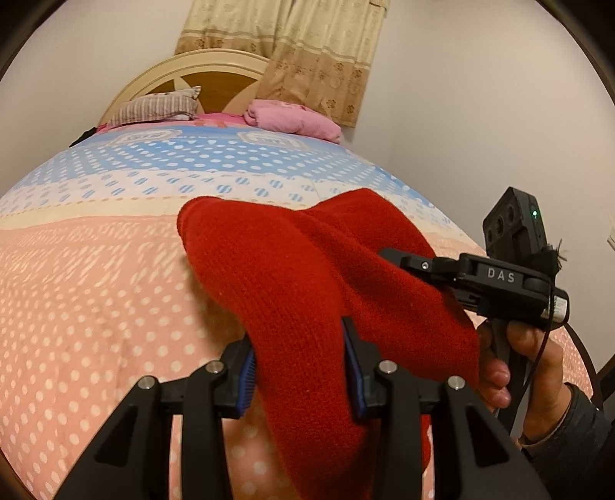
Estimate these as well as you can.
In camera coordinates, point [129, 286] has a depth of 8.0 inches.
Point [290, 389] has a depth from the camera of 3.2 inches.
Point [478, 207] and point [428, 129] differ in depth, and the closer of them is point [478, 207].
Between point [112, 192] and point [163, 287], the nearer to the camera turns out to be point [163, 287].
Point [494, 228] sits 7.0 inches from the camera.
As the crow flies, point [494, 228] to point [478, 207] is 50.3 inches.
